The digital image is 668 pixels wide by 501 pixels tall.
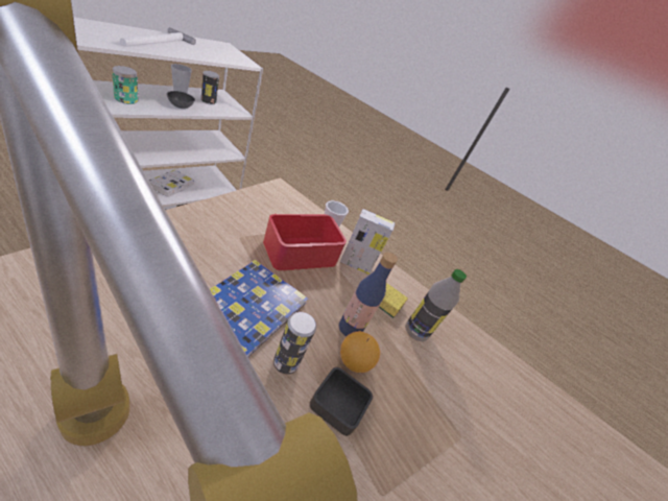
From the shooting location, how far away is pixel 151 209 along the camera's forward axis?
9.21 inches

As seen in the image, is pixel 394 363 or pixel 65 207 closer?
pixel 65 207

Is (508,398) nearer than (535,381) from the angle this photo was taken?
Yes

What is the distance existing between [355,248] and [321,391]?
1.314 feet

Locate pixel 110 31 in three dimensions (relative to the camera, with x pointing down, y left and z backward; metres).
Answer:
(-0.760, 0.778, -1.216)

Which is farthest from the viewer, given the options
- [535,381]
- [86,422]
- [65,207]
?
[535,381]

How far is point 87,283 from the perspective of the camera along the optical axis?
15.67 inches

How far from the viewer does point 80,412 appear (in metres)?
0.46

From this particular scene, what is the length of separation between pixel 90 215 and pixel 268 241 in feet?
2.26

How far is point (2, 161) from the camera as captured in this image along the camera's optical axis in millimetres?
2086

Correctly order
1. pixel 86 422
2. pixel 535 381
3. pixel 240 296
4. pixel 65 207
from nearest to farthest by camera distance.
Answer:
pixel 65 207
pixel 86 422
pixel 240 296
pixel 535 381

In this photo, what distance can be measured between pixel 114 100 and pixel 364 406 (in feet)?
4.51

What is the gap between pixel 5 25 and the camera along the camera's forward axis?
25.7 centimetres

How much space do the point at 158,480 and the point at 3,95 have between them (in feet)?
1.65

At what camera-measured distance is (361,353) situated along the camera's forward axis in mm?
692

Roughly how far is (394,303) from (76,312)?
2.169 ft

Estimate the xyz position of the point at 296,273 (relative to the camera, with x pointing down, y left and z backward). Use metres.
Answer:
(0.060, 0.095, -0.901)

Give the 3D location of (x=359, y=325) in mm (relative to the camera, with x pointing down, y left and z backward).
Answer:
(164, -56, -768)

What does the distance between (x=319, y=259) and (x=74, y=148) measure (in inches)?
27.86

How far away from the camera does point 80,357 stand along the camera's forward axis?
42.8cm

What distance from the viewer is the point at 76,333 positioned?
412 mm

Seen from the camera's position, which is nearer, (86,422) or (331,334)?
(86,422)

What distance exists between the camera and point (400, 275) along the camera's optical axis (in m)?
1.04
